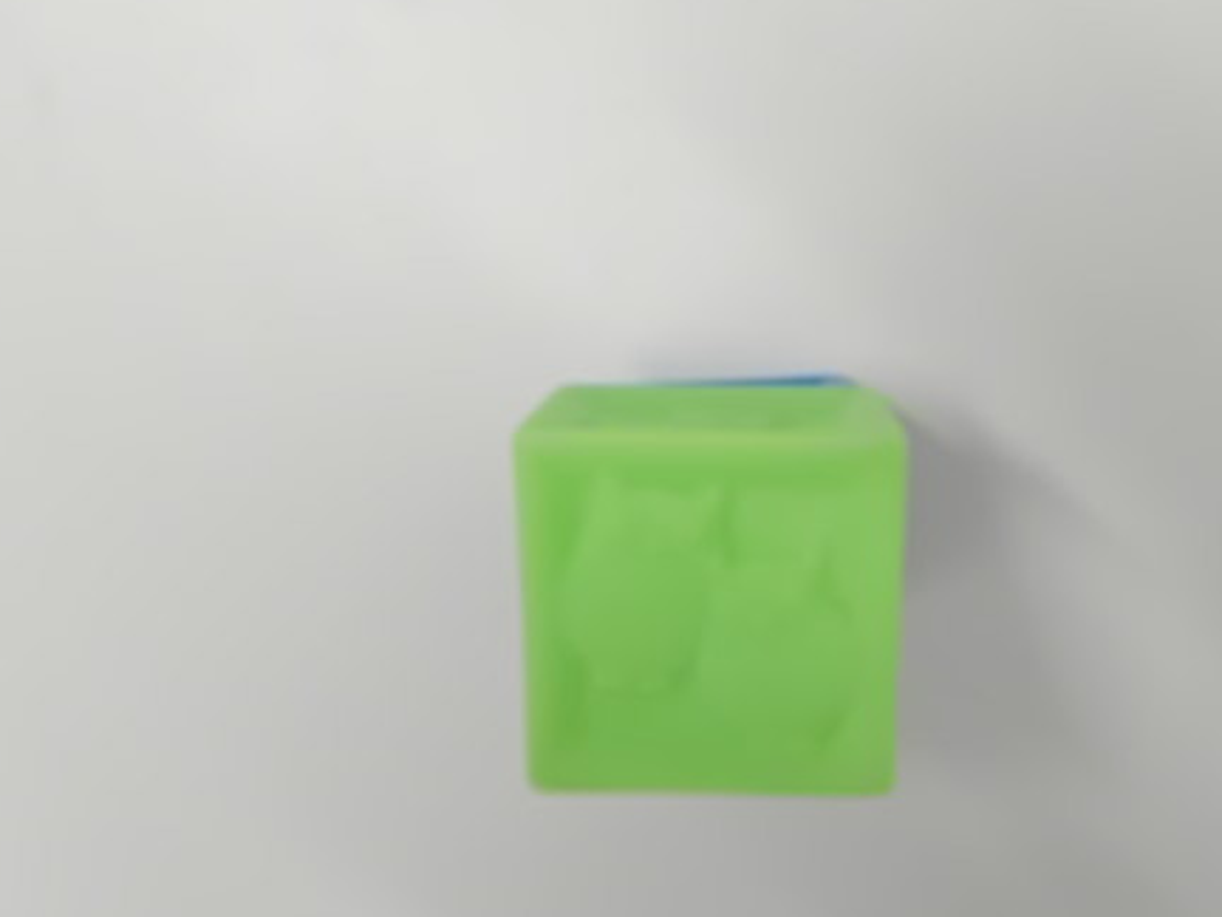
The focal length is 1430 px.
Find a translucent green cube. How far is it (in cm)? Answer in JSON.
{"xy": [714, 530], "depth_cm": 20.0}
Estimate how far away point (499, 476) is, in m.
0.30
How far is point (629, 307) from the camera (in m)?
0.29
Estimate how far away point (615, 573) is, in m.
0.20
